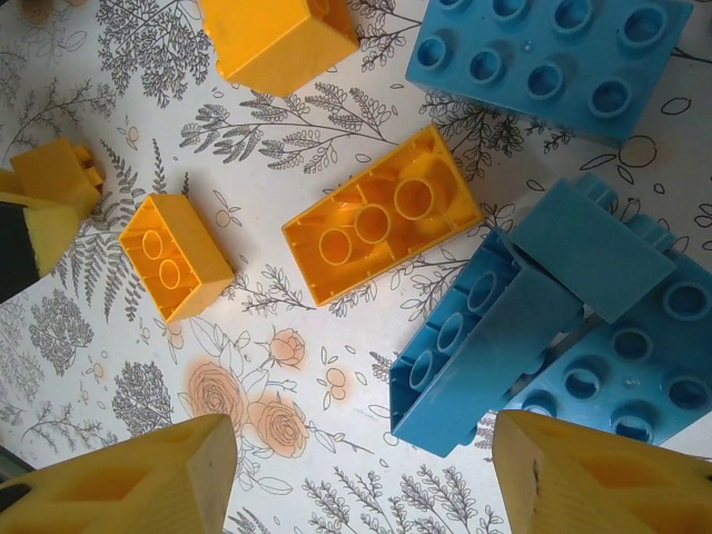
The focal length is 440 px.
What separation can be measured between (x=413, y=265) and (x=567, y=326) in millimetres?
59

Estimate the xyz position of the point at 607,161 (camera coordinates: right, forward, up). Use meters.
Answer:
(0.072, 0.124, 0.030)

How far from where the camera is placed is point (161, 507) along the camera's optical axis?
0.062 metres

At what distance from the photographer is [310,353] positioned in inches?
7.23

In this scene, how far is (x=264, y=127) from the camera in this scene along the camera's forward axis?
0.180 metres

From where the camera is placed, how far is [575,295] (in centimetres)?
10.5

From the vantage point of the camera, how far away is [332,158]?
0.167 m

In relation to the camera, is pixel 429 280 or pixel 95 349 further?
pixel 95 349

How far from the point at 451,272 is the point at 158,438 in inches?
4.07

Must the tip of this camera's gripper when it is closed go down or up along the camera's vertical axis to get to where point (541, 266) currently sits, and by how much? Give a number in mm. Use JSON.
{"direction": "up", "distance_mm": 36}

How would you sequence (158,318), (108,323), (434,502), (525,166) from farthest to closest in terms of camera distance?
(108,323) > (158,318) > (434,502) > (525,166)

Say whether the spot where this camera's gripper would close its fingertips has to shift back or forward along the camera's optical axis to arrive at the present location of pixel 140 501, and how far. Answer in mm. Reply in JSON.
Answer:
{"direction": "back", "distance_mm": 34}

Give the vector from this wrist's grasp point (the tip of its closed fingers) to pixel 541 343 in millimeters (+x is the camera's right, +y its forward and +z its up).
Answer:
(45, 18, 16)

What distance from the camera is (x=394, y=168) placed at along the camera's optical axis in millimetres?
136

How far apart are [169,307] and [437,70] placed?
145 mm

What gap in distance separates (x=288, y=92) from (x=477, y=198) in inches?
3.38

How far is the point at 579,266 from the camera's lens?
0.102m

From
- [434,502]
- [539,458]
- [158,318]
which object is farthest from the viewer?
[158,318]

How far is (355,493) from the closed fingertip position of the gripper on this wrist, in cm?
10.7

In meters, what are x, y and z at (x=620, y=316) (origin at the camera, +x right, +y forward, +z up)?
(0.060, 0.100, -0.012)

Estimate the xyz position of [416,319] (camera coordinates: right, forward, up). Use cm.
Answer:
(2.1, 15.8, -1.9)

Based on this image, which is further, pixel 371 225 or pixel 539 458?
pixel 371 225

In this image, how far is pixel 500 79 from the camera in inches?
4.55

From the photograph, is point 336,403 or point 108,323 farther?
point 108,323

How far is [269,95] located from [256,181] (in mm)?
36

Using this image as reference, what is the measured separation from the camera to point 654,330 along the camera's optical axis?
105 mm

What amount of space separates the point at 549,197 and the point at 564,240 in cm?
1.1
